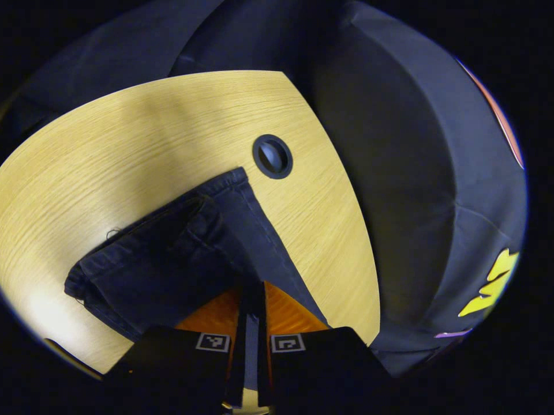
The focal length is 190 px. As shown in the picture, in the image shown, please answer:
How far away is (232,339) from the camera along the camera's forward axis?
0.06 metres

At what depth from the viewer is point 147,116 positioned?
11.8cm

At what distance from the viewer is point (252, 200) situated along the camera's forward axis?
0.17 metres

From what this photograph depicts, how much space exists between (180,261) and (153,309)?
5.2 centimetres

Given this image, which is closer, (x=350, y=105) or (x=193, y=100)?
(x=193, y=100)

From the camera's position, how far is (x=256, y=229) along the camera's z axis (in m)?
0.17

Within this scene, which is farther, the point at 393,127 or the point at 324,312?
the point at 324,312

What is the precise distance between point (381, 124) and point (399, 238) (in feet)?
0.84

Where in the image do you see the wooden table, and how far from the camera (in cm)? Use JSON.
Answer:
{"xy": [123, 150], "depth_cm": 10.5}

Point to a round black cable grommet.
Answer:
(272, 156)

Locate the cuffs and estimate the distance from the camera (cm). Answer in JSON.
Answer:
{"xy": [163, 259], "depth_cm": 11.3}

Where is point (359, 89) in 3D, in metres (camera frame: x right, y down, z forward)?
(0.130, -0.203, 0.205)

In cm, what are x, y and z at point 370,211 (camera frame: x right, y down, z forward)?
(19.3, 0.9, 34.8)

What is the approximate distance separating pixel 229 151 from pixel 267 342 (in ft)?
0.59

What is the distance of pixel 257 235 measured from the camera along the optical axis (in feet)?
0.57

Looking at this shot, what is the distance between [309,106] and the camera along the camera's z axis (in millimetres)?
289

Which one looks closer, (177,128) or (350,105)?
(177,128)

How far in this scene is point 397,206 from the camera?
29.0cm

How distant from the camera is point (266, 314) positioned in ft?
0.29

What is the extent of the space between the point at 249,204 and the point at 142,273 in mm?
116
